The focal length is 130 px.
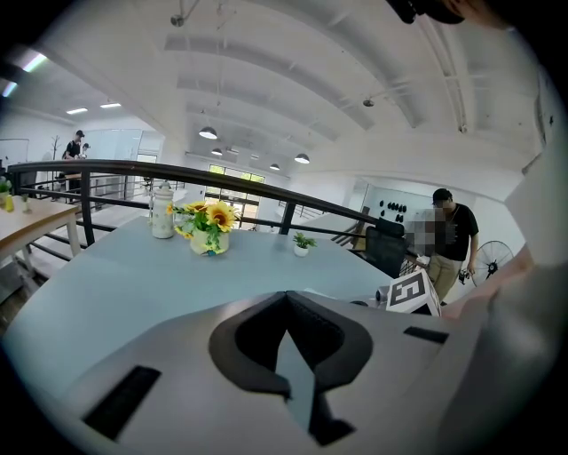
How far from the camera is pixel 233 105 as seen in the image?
10.904 feet

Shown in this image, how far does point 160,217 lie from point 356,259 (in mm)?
909

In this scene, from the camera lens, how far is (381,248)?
1233 millimetres

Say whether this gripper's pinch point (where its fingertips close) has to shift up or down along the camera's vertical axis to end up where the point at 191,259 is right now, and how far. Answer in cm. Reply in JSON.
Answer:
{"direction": "down", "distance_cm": 4.1}

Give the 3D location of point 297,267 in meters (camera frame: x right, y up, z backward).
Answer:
(0.046, -0.145, -0.467)

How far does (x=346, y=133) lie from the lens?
3.985m

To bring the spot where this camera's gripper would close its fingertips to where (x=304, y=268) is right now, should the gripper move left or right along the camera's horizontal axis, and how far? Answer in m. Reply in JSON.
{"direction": "right", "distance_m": 0.064}

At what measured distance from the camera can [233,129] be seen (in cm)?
449.0

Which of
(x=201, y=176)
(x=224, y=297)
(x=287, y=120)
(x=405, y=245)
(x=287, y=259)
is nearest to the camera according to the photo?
(x=224, y=297)

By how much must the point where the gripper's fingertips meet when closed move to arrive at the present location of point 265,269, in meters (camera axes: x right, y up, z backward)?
(-0.067, -0.080, -0.291)

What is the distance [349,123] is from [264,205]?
423.4cm

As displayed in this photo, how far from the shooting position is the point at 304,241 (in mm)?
555

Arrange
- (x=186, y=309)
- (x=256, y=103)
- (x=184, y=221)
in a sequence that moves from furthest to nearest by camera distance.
(x=256, y=103), (x=184, y=221), (x=186, y=309)

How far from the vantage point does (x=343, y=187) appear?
440.1 cm

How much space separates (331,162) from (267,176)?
3.093 m

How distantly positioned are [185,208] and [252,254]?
0.266 metres

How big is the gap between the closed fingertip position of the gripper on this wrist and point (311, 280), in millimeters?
324

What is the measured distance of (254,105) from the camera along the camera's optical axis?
3.366m

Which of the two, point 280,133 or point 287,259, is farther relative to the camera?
point 280,133

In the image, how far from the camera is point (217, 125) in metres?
4.205

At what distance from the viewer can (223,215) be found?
37.9 cm

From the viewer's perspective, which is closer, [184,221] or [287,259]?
[184,221]

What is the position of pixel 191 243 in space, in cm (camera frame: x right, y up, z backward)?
(-29.8, -5.3, -37.8)

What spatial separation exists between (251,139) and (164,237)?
611.1 centimetres

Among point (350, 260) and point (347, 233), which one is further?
point (347, 233)

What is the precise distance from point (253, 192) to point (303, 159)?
4.483 metres

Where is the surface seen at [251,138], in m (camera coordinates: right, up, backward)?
(-1.404, 3.740, -5.017)
